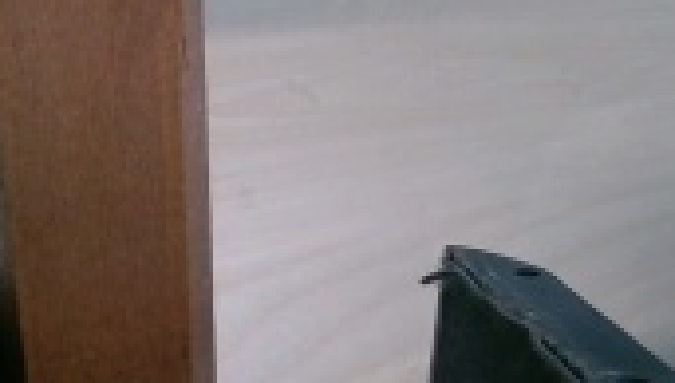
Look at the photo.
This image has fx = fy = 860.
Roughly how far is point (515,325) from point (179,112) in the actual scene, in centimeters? 3.8
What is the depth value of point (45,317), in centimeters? 6.8
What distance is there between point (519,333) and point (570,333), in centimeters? 0.4
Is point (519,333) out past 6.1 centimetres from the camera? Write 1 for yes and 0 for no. 1
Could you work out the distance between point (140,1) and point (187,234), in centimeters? 1.9
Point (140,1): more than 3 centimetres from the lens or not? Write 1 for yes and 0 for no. 1
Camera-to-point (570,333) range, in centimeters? 8.3
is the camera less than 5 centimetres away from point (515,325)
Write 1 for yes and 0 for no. 0
